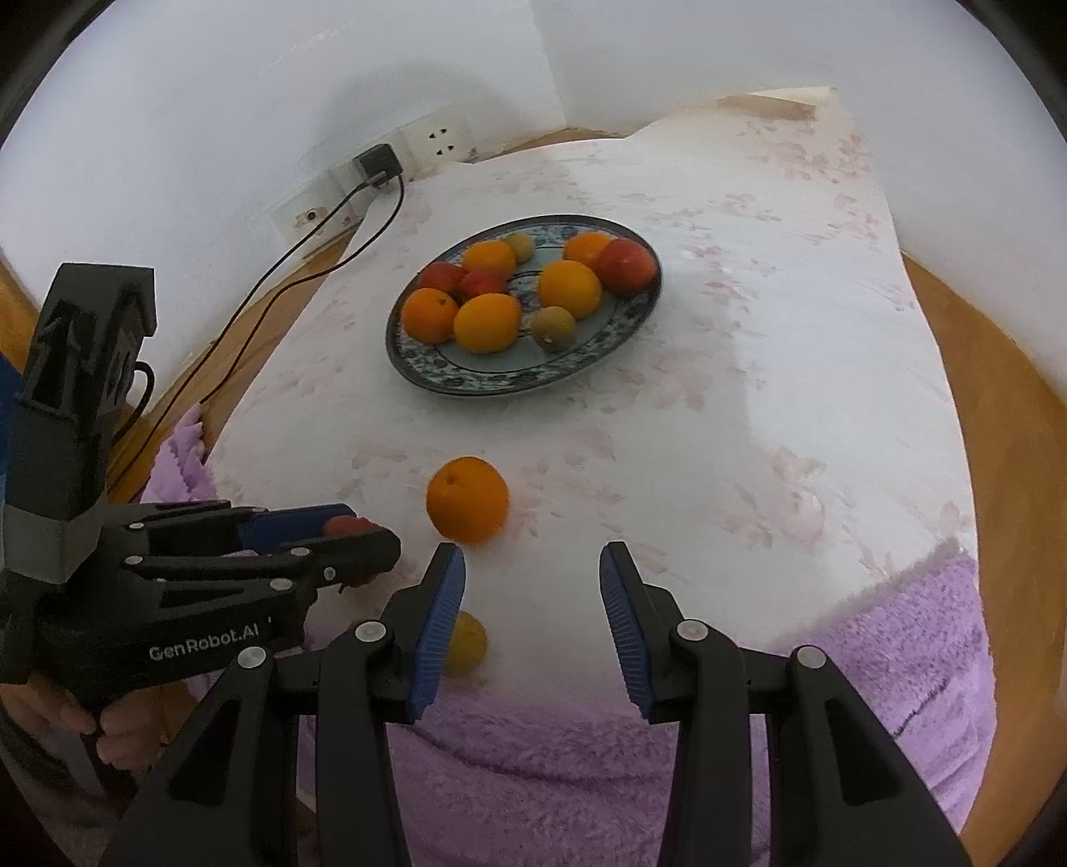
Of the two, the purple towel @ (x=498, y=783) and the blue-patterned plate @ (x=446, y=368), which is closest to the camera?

the purple towel

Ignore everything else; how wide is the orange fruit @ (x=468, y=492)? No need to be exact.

~34 millimetres

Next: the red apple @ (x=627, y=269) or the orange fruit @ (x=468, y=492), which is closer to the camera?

the orange fruit

